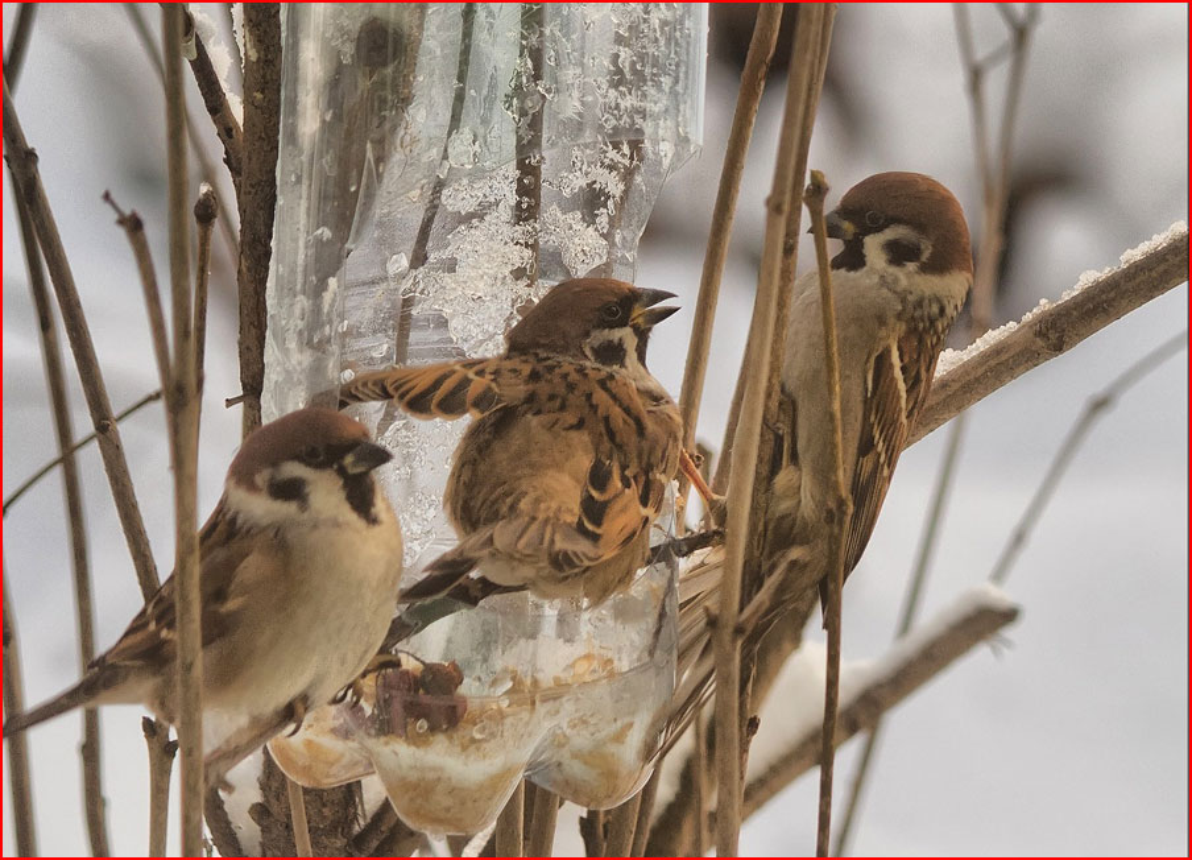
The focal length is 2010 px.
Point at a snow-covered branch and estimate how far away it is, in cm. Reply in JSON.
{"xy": [1055, 327], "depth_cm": 50.2}
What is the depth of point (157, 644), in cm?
36.2
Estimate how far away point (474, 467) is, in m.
0.391
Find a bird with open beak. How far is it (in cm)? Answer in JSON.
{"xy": [549, 447], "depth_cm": 39.3}
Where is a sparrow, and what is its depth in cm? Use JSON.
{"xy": [874, 355], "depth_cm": 47.6}
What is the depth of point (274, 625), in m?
0.364
